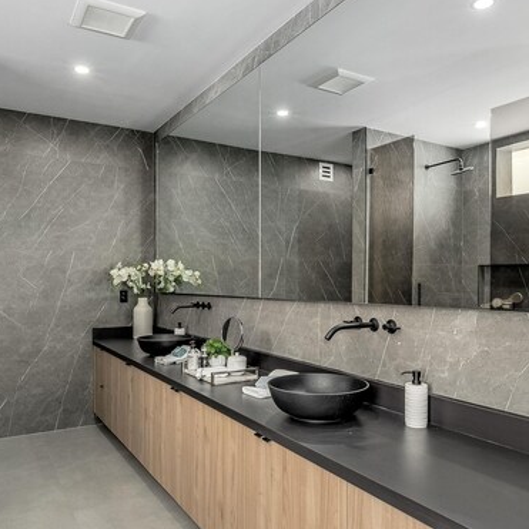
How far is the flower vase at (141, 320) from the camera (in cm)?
434.8
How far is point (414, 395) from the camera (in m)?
1.823
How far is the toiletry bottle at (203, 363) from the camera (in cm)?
283.6
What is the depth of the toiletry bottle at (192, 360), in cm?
283.3
